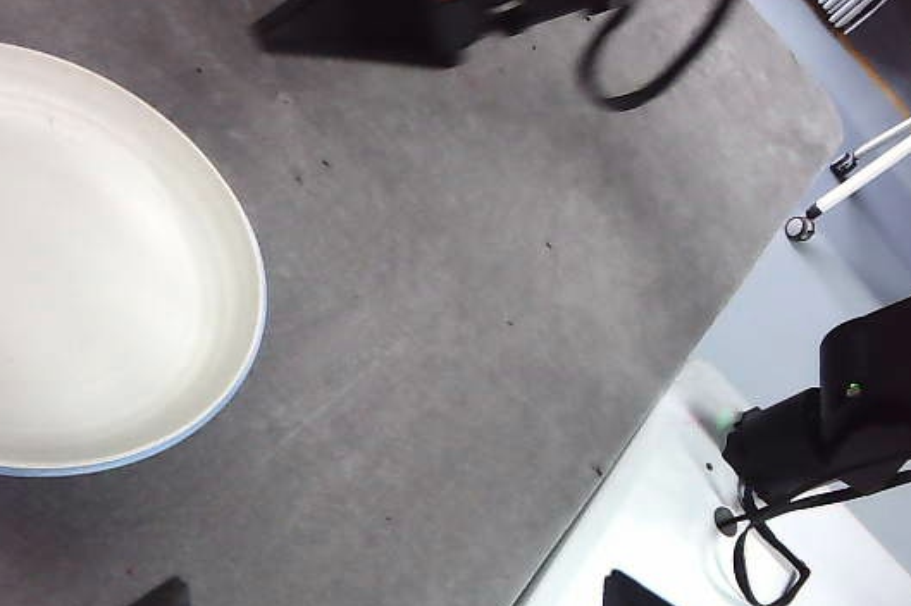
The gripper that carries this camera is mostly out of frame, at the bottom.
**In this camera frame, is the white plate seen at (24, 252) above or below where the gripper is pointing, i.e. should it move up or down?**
up

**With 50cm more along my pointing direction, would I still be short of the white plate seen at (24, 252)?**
no

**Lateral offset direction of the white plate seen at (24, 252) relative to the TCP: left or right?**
left

